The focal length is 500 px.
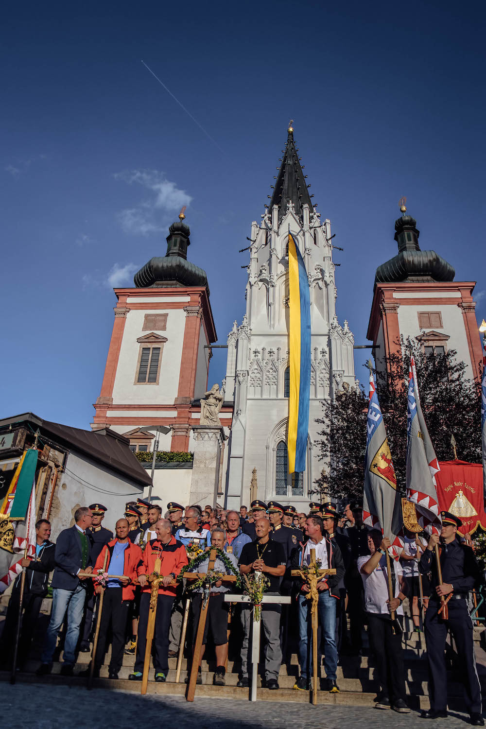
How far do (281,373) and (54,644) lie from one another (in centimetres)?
2317

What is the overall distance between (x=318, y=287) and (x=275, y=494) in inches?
528

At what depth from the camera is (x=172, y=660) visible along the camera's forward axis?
615cm

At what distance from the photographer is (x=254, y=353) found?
2889 centimetres

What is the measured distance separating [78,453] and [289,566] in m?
9.18

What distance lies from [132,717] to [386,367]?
17.1m

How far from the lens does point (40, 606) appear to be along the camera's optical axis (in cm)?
654

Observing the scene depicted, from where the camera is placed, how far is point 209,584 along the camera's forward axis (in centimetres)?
569

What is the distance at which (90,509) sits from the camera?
723cm

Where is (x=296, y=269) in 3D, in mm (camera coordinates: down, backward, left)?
(-5227, -27406, -2928)

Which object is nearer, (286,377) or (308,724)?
(308,724)

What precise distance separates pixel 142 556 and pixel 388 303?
27.3 meters

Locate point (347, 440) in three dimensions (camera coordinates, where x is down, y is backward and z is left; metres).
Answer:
(2.62, -17.28, -3.63)

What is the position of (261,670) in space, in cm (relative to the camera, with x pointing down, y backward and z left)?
(359, -584, -22)

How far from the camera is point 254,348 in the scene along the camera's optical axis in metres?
29.0

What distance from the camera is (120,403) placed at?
29469mm

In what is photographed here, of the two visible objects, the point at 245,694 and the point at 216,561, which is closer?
the point at 245,694

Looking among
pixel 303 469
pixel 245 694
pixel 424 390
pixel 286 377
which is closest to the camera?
pixel 245 694

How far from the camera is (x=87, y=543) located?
632cm

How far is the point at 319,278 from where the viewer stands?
31547 mm

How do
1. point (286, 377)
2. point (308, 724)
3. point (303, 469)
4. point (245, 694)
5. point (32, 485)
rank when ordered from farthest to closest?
point (286, 377) → point (303, 469) → point (32, 485) → point (245, 694) → point (308, 724)

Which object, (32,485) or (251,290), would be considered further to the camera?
(251,290)

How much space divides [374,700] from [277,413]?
863 inches
